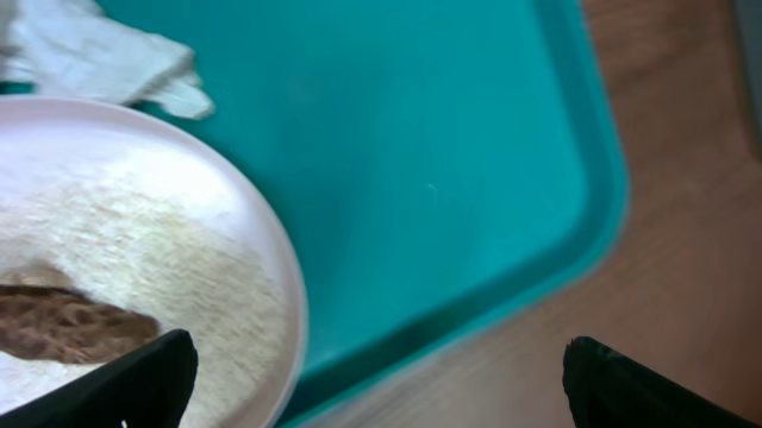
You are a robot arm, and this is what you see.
(1) On which side of the white napkin seen at column 88, row 58 do the gripper's jaws appear in the photo, left or right? Answer in JSON.
Solution: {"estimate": "right"}
(2) Along the image's horizontal axis, which side of the white plate seen at column 54, row 124 do the jaws fall on? Answer in JSON.
Solution: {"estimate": "right"}
(3) In the displayed image, does the teal tray seen at column 411, row 124 lie down or up relative to the white napkin seen at column 88, row 58? Answer in JSON.
Solution: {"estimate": "down"}
